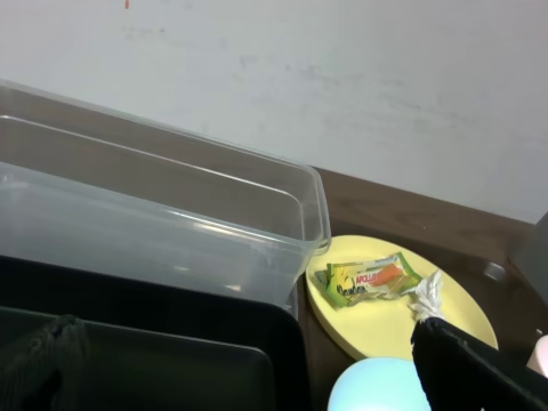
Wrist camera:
### Which side of the image would the black tray at [198, 352] move toward on its way to the plate at [370, 327], the left or the right?
right

### Quick check: if the gripper pushes 12 inches straight ahead, do the fingertips stop short of the black tray at [198, 352]?
No

### Should the gripper move down or up in the image if it needs to close in on the black tray at [198, 352]?
down

